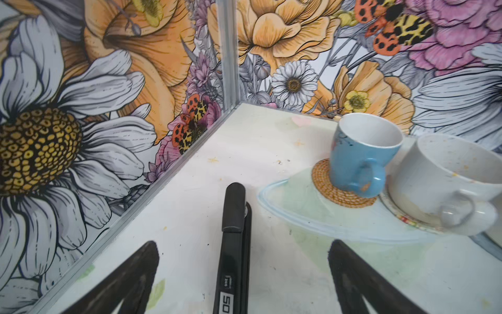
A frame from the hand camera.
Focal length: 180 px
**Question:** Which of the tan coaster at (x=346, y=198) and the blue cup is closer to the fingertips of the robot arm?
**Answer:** The blue cup.

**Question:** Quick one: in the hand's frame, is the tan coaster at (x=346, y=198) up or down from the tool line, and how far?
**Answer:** Down: 0.109 m.

